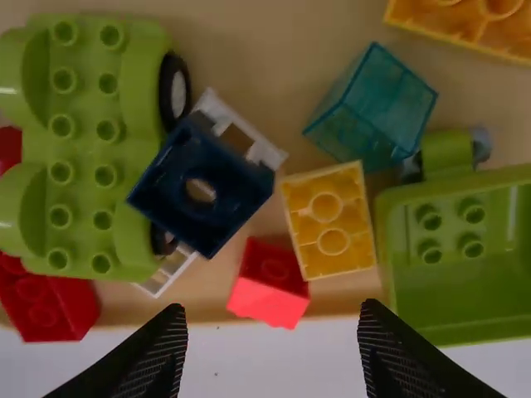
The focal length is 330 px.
Operator: For a two-finger grasp, how wide is the red block @ (270, 286)? Round it.
Robot: Approximately 0.03 m
Operator: What depth would a depth sensor at the camera report for the small yellow two-stud block @ (329, 220)? Round it.
Robot: Approximately 0.13 m
Operator: How wide must the gripper open to fit around the small yellow two-stud block @ (329, 220)? Round it.
Robot: Approximately 0.03 m
Operator: What's the straight distance from the shallow wooden tray @ (249, 41) over to the small yellow two-stud block @ (329, 220)? Round it.
Robot: Approximately 0.08 m
